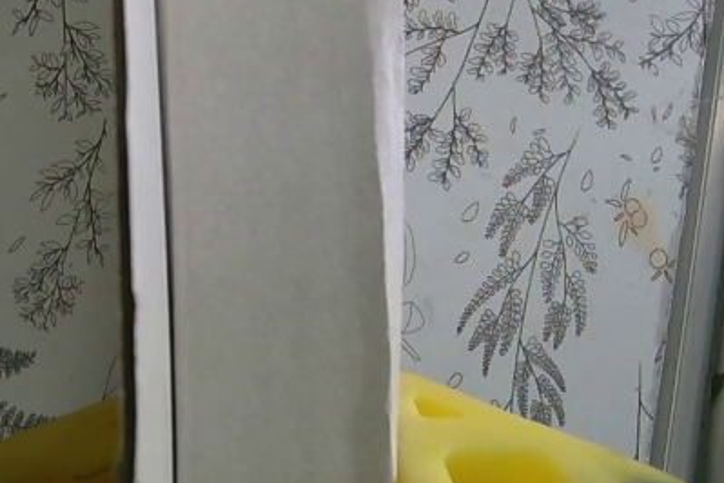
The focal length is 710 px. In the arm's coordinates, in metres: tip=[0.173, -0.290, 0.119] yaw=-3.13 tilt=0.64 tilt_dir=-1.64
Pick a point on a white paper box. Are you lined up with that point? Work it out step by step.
White paper box: at (262, 82)
Going straight down, the gripper lands at: (281, 412)
Gap right in the picture ≈ -0.003 m
Gap up in the picture ≈ 0.036 m
Picture right, in the arm's axes = (cos(yaw), sin(yaw)) = (cos(-3.13), sin(-3.13)) = (-1.000, -0.012)
Picture up, in the arm's axes = (-sin(yaw), cos(yaw)) = (0.012, -1.000)
Move = gap right × picture right + gap up × picture up = -0.003 × (-1.000, -0.012) + 0.036 × (0.012, -1.000) = (0.003, -0.036) m
Goal = tip + move = (0.173, -0.290) + (0.003, -0.036) = (0.176, -0.326) m
Distance to move = √(0.003² + (-0.036)²) = 0.036 m
Lined up (within 0.02 m)? 0.036 ≥ 0.02, so no
